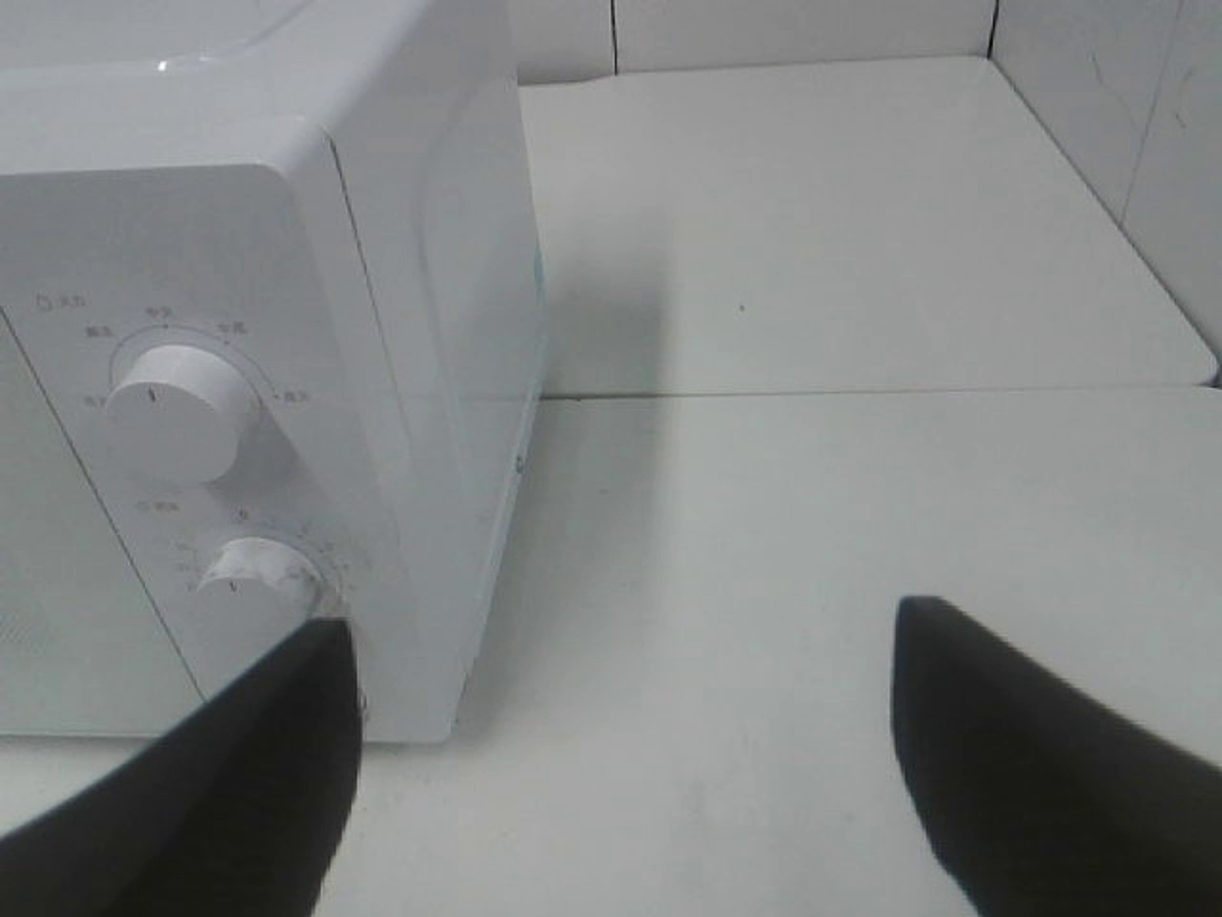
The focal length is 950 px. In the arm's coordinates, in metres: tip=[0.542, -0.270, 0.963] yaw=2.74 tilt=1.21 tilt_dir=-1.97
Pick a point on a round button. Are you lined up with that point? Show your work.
Round button: at (184, 409)
Where the gripper would land if it went straight down: below the image
Error right in the image ≈ -0.099 m
Error up in the image ≈ 0.103 m
Image right, in the arm's axes = (cos(yaw), sin(yaw)) = (cos(2.74), sin(2.74)) = (-0.920, 0.391)
Image up, in the arm's axes = (-sin(yaw), cos(yaw)) = (-0.391, -0.920)
Move = error right * image right + error up * image up = -0.099 * (-0.920, 0.391) + 0.103 * (-0.391, -0.920) = (0.051, -0.133) m
Target = tip + move = (0.542, -0.270) + (0.051, -0.133) = (0.593, -0.403) m
Length of the move = sqrt(0.051^2 + (-0.133)^2) = 0.142 m
Lined up (within 0.02 m)? 0.142 >= 0.02, so no
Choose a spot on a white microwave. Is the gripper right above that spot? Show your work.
White microwave: at (273, 300)
Where the gripper would land if it went straight down: below the image
Error right in the image ≈ -0.078 m
Error up in the image ≈ 0.119 m
Image right, in the arm's axes = (cos(yaw), sin(yaw)) = (cos(2.74), sin(2.74)) = (-0.920, 0.391)
Image up, in the arm's axes = (-sin(yaw), cos(yaw)) = (-0.391, -0.920)
Move = error right * image right + error up * image up = -0.078 * (-0.920, 0.391) + 0.119 * (-0.391, -0.920) = (0.025, -0.140) m
Target = tip + move = (0.542, -0.270) + (0.025, -0.140) = (0.567, -0.410) m
Length of the move = sqrt(0.025^2 + (-0.140)^2) = 0.142 m
Lined up (within 0.02 m)? 0.142 >= 0.02, so no
